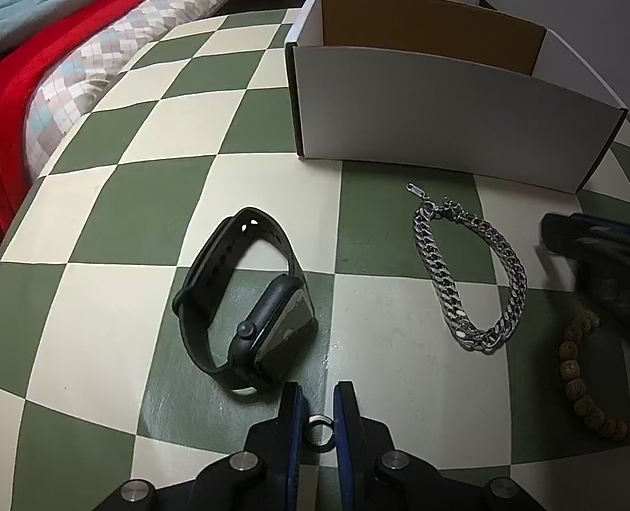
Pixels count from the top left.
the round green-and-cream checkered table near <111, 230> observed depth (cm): 17
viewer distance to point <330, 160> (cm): 19
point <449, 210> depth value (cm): 17
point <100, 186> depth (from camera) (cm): 20
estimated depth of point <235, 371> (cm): 10
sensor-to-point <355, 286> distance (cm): 15
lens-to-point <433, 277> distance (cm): 15
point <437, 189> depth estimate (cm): 18
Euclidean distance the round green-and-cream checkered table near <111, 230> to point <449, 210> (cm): 18
